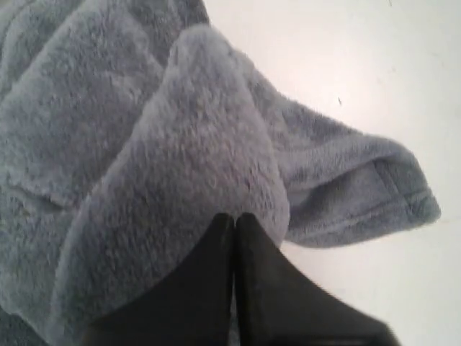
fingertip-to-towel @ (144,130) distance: 0.060 meters
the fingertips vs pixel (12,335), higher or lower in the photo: higher
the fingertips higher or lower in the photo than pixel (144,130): lower
